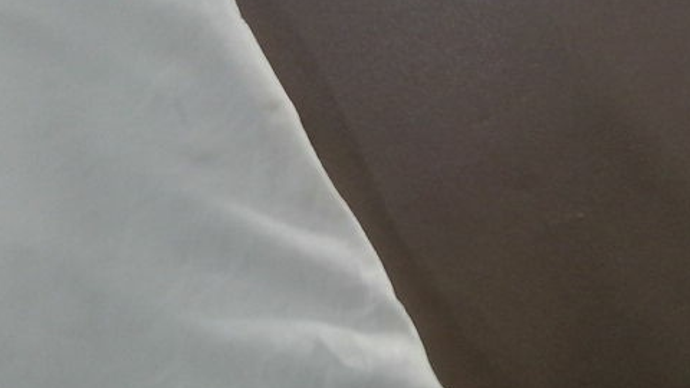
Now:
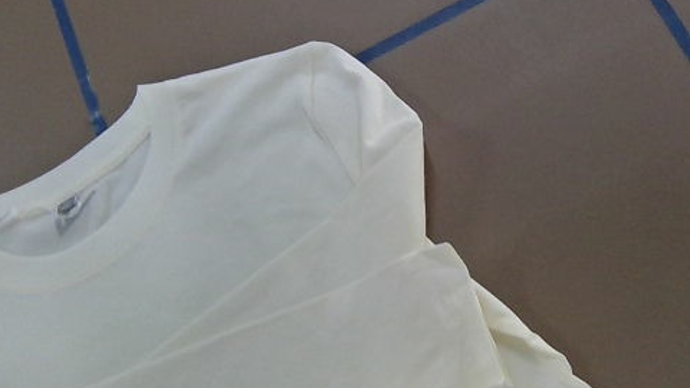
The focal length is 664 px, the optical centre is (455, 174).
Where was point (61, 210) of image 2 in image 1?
out of view
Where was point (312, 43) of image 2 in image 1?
out of view
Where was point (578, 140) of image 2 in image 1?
out of view
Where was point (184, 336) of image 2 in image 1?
out of view
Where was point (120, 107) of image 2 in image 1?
out of view
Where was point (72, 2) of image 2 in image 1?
out of view
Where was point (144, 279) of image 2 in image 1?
out of view
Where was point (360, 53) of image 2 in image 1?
out of view
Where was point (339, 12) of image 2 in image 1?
out of view
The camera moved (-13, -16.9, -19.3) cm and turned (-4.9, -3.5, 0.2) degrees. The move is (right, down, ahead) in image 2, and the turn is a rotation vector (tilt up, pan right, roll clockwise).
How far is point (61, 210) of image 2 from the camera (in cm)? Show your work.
Match in image 1: out of view, so can't triangulate
Estimated depth ~ 45.7 cm
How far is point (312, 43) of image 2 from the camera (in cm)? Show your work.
Match in image 1: out of view, so can't triangulate
Estimated depth ~ 46.5 cm
